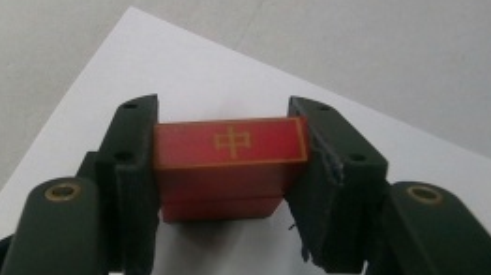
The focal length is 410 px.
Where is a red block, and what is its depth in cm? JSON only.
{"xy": [229, 163], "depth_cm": 7.6}
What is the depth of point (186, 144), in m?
0.078
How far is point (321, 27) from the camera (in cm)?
14.8
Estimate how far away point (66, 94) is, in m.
0.136
